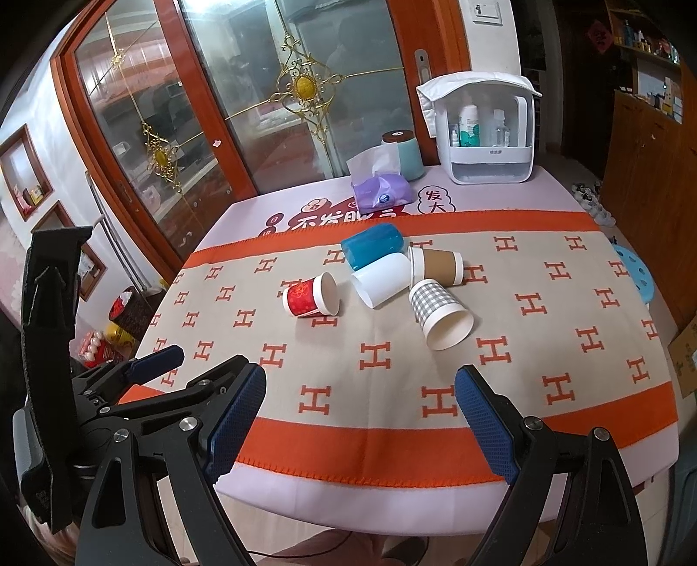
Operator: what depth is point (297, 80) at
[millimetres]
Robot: around 609 mm
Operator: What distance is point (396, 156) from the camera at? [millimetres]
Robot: around 587 mm
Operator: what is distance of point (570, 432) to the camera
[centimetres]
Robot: around 24.2 cm
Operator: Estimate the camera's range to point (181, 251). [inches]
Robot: around 52.7 in
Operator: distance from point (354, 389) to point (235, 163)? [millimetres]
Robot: around 904 mm
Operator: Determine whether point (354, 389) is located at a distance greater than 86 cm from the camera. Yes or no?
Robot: no
